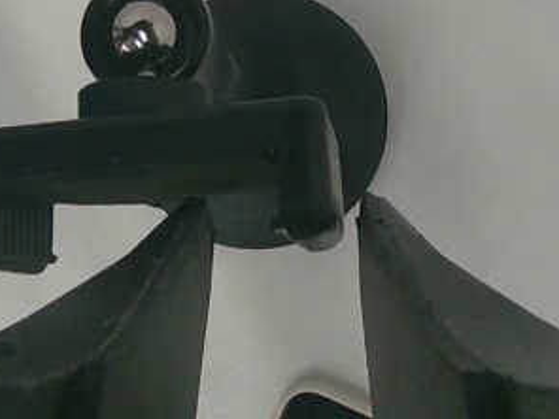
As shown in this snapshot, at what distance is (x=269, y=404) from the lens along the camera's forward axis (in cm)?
32.6

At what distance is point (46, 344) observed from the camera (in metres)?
0.08

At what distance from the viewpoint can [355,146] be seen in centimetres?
31.8

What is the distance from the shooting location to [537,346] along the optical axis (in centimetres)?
7.8

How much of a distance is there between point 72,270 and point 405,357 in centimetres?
26.5

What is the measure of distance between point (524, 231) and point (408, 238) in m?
0.21

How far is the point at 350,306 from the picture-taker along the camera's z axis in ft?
1.06

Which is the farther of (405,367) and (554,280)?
(554,280)

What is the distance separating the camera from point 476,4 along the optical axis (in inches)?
12.41

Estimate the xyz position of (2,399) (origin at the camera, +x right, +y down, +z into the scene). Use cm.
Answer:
(-1.7, 1.2, 4.7)

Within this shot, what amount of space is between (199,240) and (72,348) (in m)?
0.05

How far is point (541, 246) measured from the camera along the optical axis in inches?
12.39

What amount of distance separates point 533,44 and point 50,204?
23.1 centimetres

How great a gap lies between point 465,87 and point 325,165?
196mm

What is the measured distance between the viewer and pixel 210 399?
32.9cm

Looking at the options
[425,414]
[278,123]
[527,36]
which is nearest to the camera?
[425,414]

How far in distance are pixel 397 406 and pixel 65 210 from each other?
0.26m

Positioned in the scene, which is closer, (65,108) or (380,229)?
(380,229)

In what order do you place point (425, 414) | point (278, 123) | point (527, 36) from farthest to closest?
point (527, 36)
point (278, 123)
point (425, 414)

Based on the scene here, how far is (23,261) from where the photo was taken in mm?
160

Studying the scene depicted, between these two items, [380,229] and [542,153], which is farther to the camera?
[542,153]

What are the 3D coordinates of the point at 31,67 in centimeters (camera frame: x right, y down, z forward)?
(-11.4, -6.6, 33.4)

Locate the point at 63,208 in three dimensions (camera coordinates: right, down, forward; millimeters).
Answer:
(-97, -1, 334)
